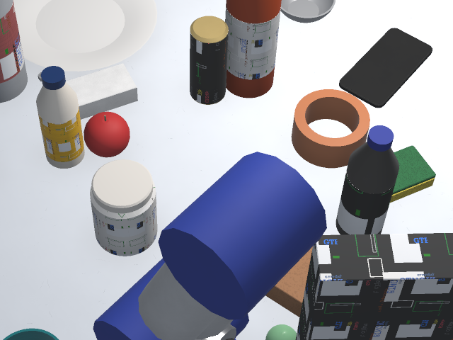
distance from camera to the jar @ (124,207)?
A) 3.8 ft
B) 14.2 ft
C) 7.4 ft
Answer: A
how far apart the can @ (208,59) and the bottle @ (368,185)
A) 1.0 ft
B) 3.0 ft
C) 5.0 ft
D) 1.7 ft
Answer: A
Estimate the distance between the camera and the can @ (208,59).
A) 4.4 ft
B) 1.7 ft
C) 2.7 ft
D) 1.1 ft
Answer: A
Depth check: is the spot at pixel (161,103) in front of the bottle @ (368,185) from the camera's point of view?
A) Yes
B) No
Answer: B
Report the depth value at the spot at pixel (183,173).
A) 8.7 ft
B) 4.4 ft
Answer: B
